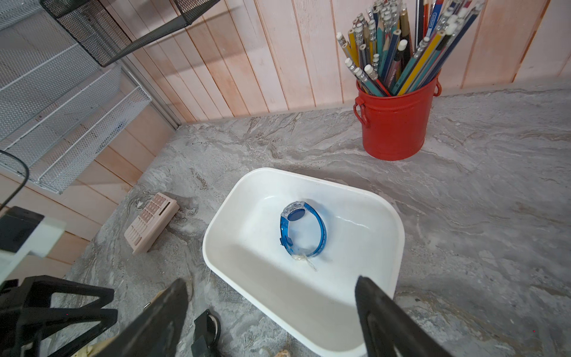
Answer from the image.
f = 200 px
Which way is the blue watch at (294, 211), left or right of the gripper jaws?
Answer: Right
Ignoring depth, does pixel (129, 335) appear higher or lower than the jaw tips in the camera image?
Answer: Lower
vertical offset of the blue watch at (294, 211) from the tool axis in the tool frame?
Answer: Down by 9.5 centimetres
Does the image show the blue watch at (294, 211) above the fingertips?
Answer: Yes
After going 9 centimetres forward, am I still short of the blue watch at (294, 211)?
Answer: Yes
